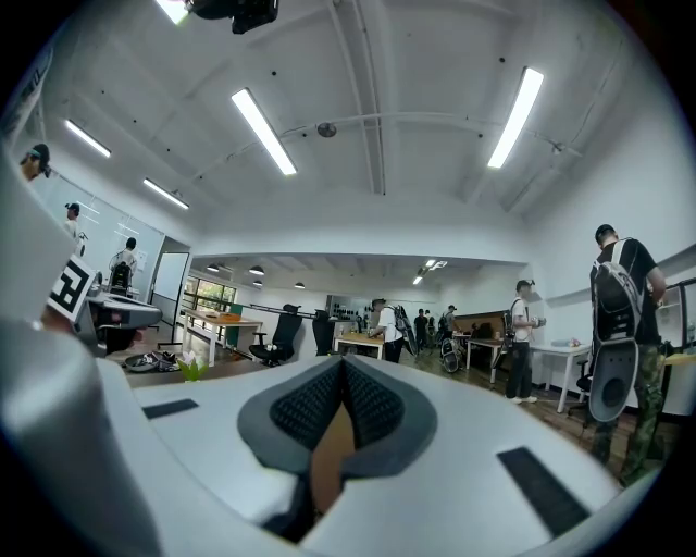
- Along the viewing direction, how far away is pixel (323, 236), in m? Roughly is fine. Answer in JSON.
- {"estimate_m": 3.00}
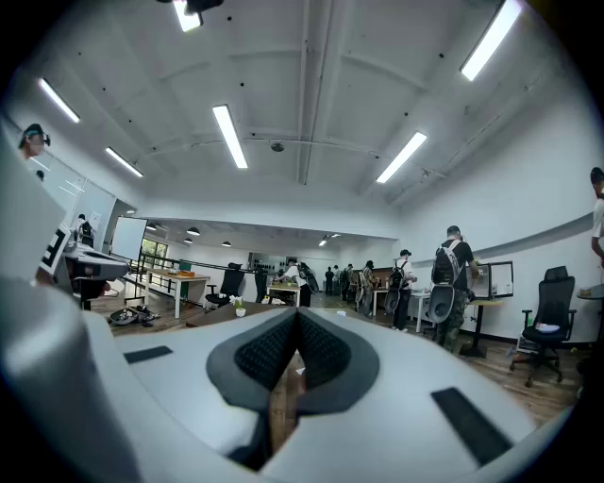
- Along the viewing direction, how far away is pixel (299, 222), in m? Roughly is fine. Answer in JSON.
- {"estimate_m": 3.44}
